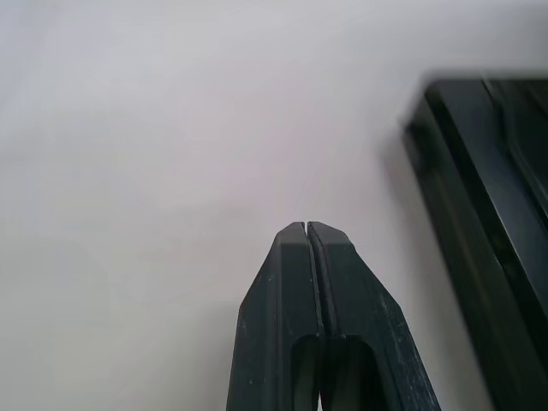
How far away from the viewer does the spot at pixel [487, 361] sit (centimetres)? Around 10.2 centimetres.
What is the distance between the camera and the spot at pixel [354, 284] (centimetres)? Approximately 6.6 centimetres.
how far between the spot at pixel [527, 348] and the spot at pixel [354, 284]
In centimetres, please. It's about 6.1 centimetres.
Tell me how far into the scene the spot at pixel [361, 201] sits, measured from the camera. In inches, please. Roughly 5.4 inches.
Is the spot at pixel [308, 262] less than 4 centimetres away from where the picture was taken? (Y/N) N
